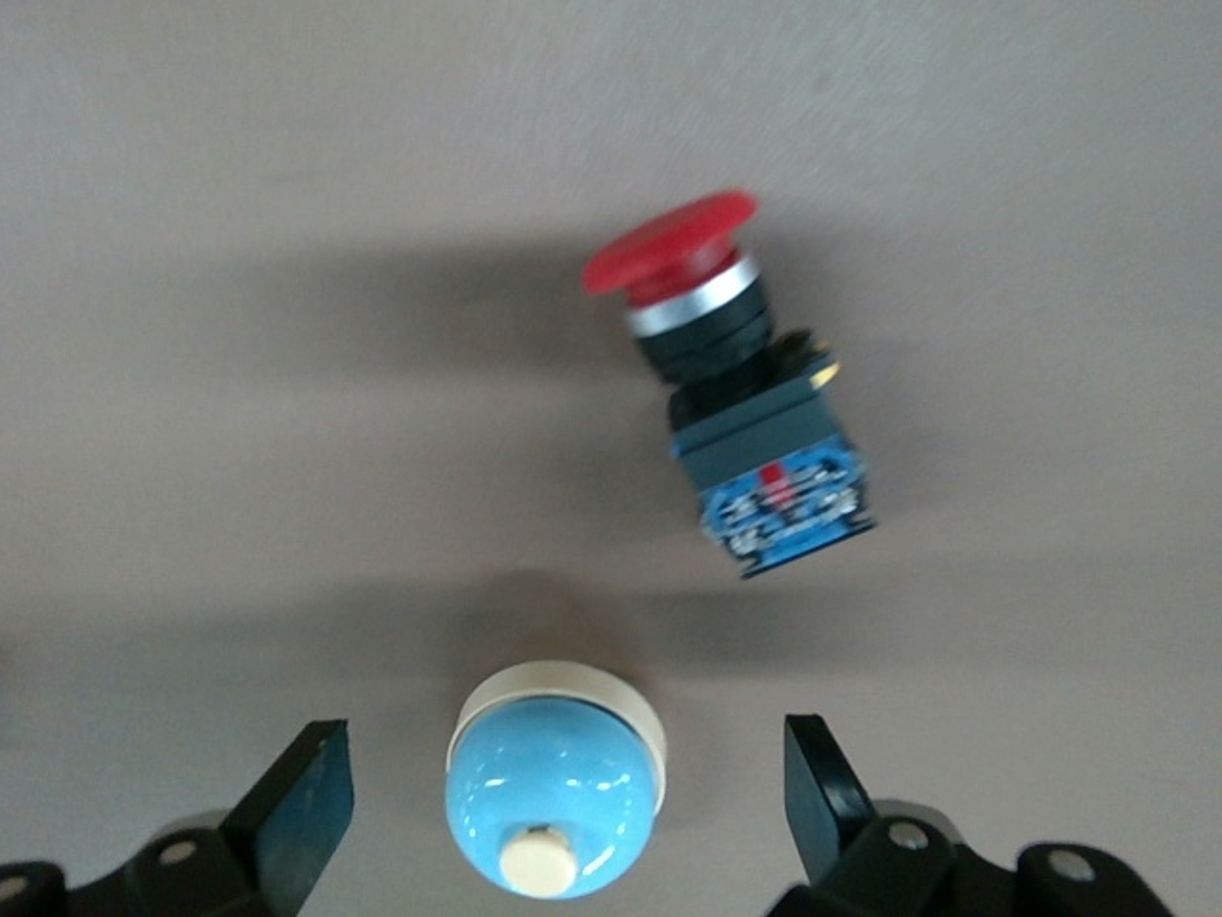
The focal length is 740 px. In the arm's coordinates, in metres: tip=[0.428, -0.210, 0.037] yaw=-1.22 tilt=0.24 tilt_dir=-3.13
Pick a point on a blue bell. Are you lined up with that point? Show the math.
Blue bell: pixel (558, 782)
Going straight down, the gripper lands at: (588, 618)
Error right in the picture: about -0.004 m
Error up in the picture: about -0.028 m
Picture right, in the arm's axes = (cos(yaw), sin(yaw)) = (cos(-1.22), sin(-1.22)) = (0.344, -0.939)
Picture up, in the arm's axes = (-sin(yaw), cos(yaw)) = (0.939, 0.344)
Move = error right * picture right + error up * picture up = -0.004 * (0.344, -0.939) + (-0.028) * (0.939, 0.344) = (-0.028, -0.006) m
Goal = tip + move = (0.428, -0.210) + (-0.028, -0.006) = (0.400, -0.216) m
Length of the move = sqrt((-0.028)^2 + (-0.006)^2) = 0.029 m
Lined up (within 0.02 m)? 0.029 >= 0.02, so no
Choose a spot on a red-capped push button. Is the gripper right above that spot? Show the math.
Red-capped push button: pixel (747, 409)
Going straight down, the gripper lands at: (588, 618)
Error right in the picture: about 0.038 m
Error up in the picture: about 0.069 m
Picture right, in the arm's axes = (cos(yaw), sin(yaw)) = (cos(-1.22), sin(-1.22)) = (0.344, -0.939)
Picture up, in the arm's axes = (-sin(yaw), cos(yaw)) = (0.939, 0.344)
Move = error right * picture right + error up * picture up = 0.038 * (0.344, -0.939) + 0.069 * (0.939, 0.344) = (0.078, -0.012) m
Goal = tip + move = (0.428, -0.210) + (0.078, -0.012) = (0.506, -0.222) m
Length of the move = sqrt(0.078^2 + (-0.012)^2) = 0.079 m
Lined up (within 0.02 m)? 0.079 >= 0.02, so no
